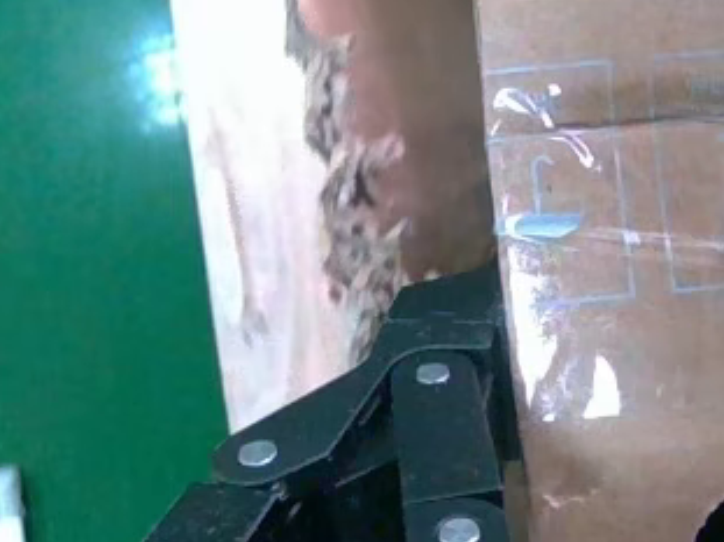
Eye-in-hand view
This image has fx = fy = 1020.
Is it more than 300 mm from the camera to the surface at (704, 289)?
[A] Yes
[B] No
B
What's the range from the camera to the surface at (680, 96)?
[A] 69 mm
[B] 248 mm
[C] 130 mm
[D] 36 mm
C
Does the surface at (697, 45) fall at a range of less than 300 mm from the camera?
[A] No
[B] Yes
B
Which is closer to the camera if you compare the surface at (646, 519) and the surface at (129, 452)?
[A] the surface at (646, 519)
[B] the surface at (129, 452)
A
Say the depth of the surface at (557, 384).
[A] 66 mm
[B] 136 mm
B
